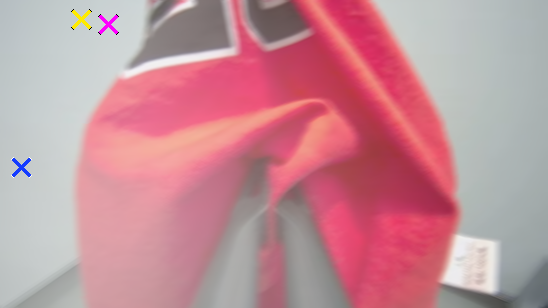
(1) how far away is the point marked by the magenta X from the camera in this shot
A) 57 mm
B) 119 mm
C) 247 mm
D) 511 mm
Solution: D
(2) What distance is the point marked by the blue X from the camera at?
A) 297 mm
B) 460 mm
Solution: B
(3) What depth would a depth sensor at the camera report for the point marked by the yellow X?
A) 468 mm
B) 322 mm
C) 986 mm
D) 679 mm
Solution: A
